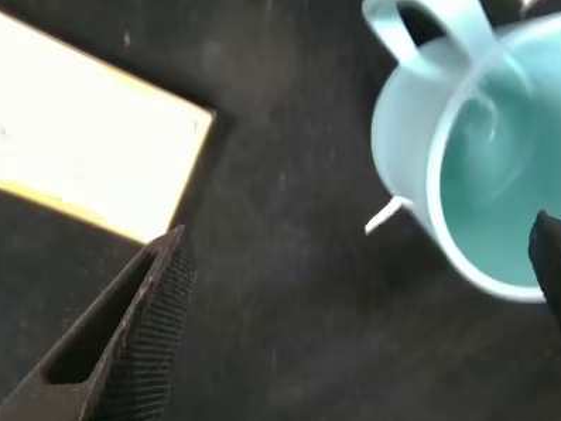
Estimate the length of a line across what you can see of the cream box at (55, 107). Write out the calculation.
Actual span ≈ 6.2 cm
Edge pixels: (21, 197), (78, 49)
Span in pixels = sqrt((78 - 21)^2 + (197 - 49)^2) = 159 px
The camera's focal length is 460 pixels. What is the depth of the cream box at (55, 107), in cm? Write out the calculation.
Distance = focal length * actual span / span in pixels = 460 * 6.2 / 159 = 17.9 cm
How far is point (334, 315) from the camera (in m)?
0.231
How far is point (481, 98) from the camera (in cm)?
20.1
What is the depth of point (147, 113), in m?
0.174
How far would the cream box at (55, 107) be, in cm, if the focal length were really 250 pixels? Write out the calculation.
Distance = focal length * actual span / span in pixels = 250 * 6.2 / 159 = 9.7 cm
